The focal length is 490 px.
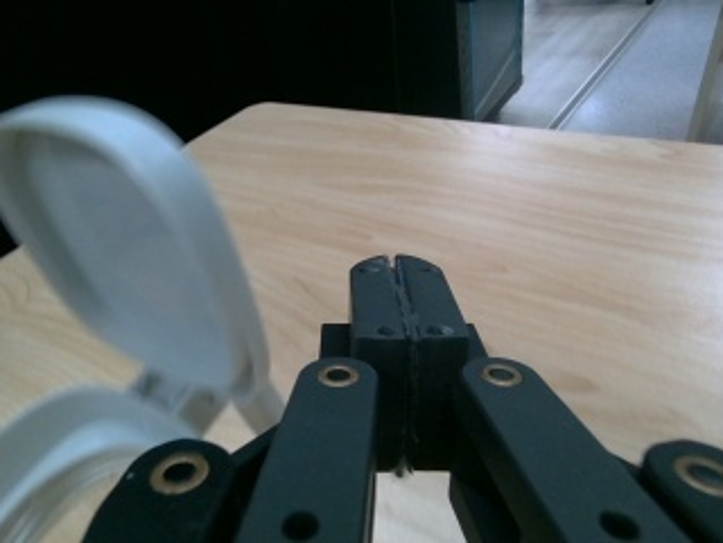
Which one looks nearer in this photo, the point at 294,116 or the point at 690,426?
the point at 690,426

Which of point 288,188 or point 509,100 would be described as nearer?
point 288,188

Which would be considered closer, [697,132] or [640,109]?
[697,132]

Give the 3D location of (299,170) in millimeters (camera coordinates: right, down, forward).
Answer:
(-58, -94, 458)

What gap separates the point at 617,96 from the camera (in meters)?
1.959

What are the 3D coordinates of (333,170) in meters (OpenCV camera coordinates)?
(-0.026, -0.091, 0.445)

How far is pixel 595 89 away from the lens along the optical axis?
6.711 feet

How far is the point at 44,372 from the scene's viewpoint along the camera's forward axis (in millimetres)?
309

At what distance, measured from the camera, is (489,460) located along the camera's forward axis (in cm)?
6.2

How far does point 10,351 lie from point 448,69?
1.413 metres

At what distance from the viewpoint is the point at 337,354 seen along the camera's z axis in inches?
3.44

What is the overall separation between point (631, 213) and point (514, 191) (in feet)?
0.262

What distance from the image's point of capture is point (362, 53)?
1351 millimetres

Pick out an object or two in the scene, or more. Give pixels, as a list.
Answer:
- lid (116, 243)

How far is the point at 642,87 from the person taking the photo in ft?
6.487

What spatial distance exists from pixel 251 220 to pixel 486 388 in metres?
0.358

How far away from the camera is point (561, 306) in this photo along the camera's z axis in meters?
0.273

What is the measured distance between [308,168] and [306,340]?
8.58 inches
